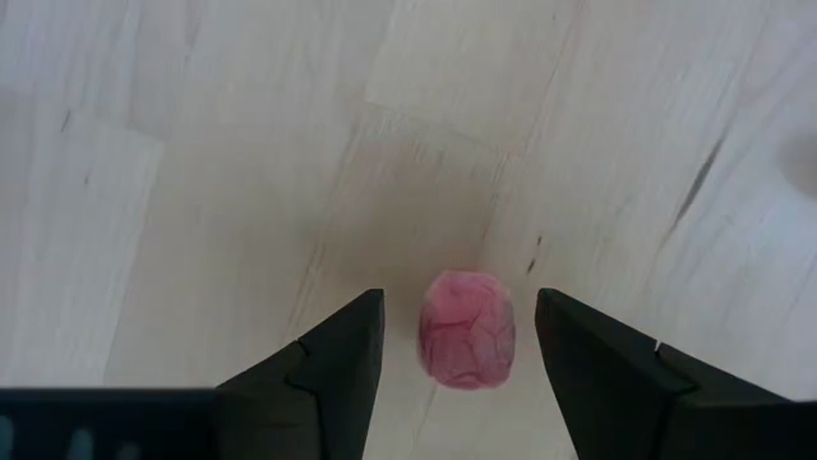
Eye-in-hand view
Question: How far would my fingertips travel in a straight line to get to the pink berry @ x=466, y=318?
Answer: approximately 0.8 cm

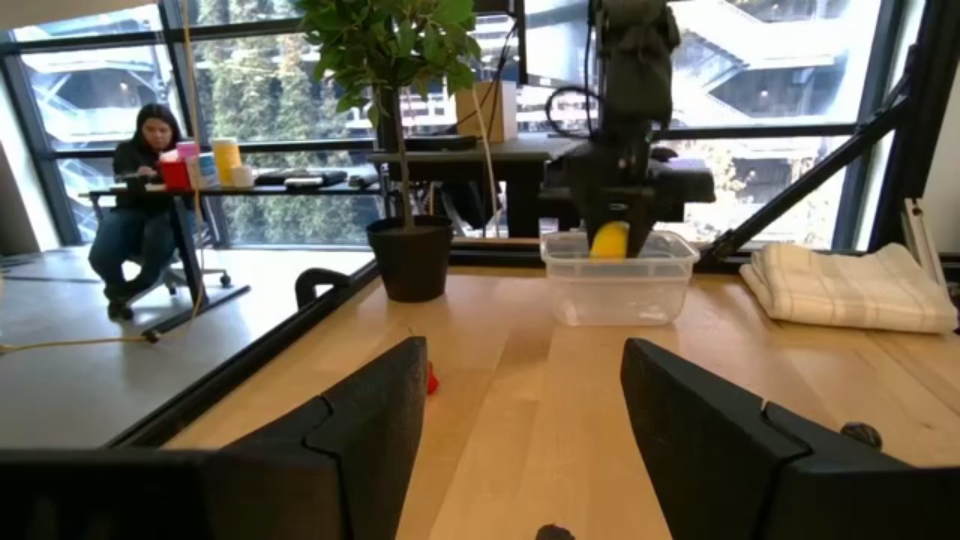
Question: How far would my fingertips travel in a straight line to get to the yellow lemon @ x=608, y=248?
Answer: approximately 44.7 cm

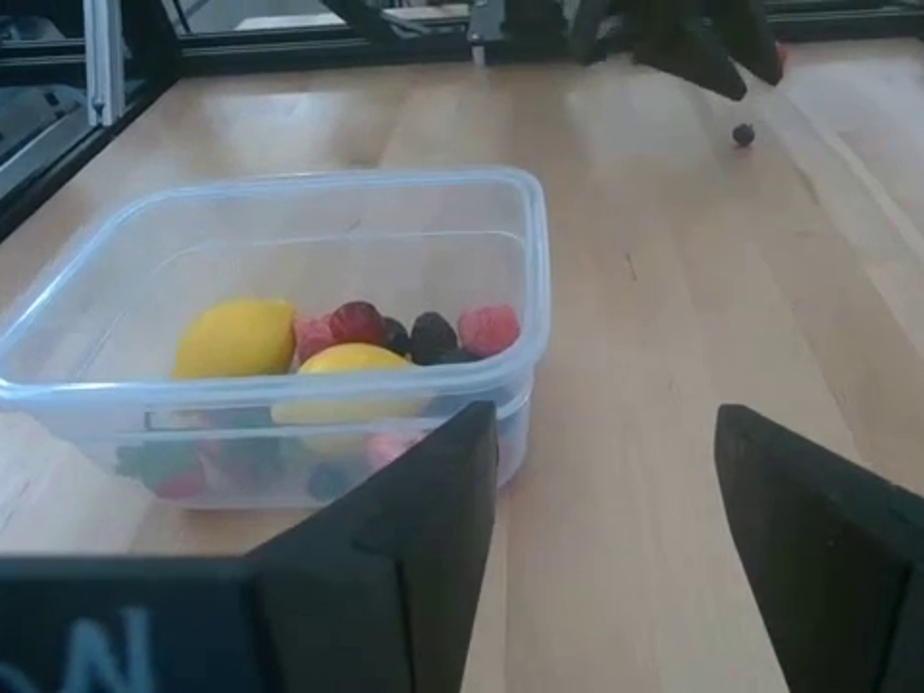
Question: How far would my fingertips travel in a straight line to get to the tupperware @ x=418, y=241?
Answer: approximately 18.2 cm

